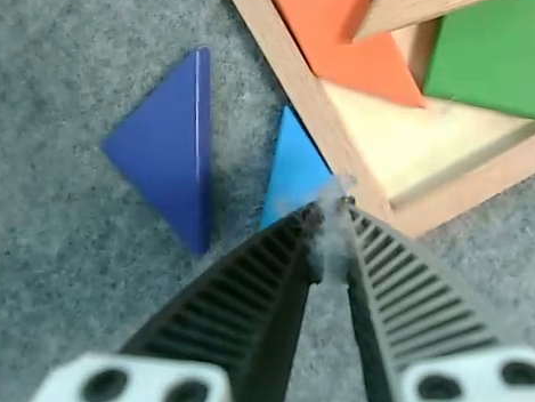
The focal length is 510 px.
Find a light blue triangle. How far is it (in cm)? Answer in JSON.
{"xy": [299, 173], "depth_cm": 15.7}
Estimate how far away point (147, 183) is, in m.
0.16
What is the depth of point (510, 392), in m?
0.07
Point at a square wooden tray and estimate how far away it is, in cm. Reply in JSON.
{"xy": [419, 178], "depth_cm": 15.8}
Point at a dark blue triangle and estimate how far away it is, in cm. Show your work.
Location: (157, 146)
Edge pixels: (104, 150), (209, 150)
Apparent span = 209 − 104 = 105 px
Real span ≈ 3.4 cm
Depth = focal length × real span / apparent span = 510 × 3.4 / 105 = 16.5 cm
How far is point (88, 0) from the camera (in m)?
0.17
